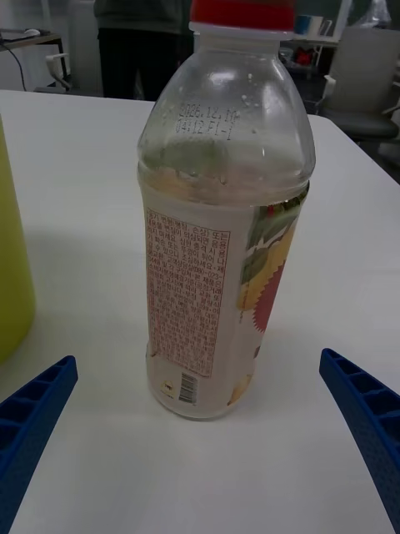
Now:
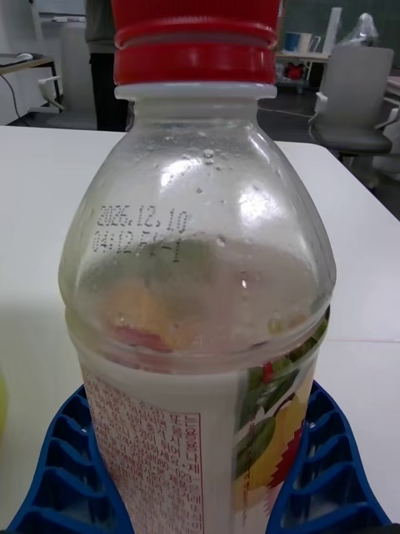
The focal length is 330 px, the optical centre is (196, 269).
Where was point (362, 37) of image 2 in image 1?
[375, 21]
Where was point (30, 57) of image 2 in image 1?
[37, 33]
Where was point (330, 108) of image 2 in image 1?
[338, 92]
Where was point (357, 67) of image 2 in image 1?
[367, 50]
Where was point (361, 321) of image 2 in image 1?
[353, 255]
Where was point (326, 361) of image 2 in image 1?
[319, 282]
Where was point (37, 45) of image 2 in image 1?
[43, 22]
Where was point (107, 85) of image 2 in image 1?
[116, 60]
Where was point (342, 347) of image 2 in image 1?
[335, 273]
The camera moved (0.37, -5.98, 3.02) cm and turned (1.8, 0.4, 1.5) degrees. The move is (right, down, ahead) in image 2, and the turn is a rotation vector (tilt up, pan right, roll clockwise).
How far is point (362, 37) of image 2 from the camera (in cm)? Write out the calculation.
In image 1: (375, 21)
Lens distortion: too large to triangulate
Depth by eye ≈ 302.2 cm
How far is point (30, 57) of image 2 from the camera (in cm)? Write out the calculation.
In image 1: (37, 33)
Lens distortion: too large to triangulate
Depth by eye ≈ 251.9 cm
